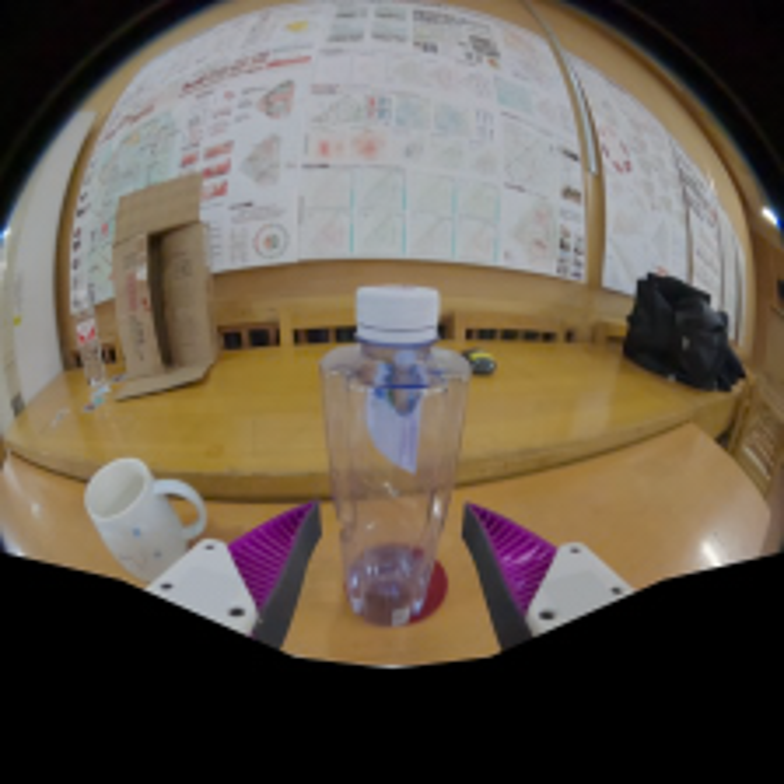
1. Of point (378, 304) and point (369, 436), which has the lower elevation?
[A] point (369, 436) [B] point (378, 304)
A
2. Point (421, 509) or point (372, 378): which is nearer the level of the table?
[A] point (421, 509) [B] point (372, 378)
A
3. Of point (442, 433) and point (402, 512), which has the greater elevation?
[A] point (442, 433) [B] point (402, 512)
A
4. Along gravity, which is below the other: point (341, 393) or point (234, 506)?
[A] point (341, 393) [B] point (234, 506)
B
